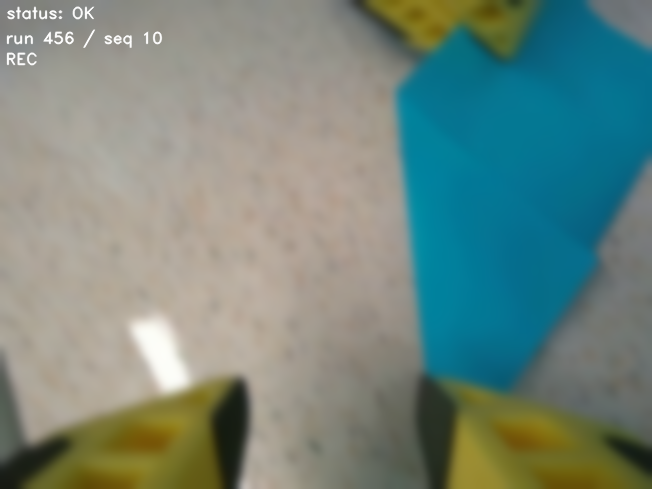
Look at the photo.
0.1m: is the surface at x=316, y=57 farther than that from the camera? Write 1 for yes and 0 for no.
1
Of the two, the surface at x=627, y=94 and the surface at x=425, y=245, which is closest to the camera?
The surface at x=425, y=245.
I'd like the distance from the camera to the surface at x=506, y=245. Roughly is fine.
0.13m.
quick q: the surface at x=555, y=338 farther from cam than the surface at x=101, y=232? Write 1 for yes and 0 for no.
0
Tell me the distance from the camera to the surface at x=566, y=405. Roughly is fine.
0.13m.
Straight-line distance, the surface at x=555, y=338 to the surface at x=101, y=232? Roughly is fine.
0.20m.
